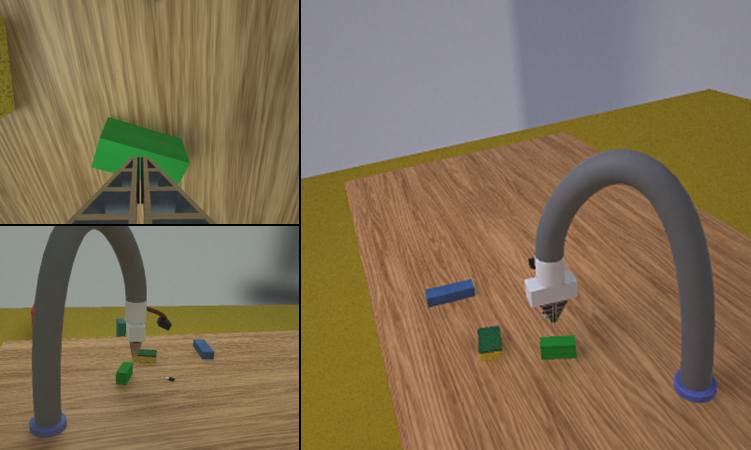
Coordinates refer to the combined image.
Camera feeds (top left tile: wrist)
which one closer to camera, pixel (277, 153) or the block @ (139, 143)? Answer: block @ (139, 143)
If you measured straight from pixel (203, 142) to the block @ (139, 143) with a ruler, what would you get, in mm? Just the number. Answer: 84
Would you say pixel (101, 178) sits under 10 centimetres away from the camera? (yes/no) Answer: no
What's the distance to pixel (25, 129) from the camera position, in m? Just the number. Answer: 0.207
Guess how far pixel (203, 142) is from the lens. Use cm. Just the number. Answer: 22.0
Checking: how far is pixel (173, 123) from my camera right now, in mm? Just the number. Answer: 209
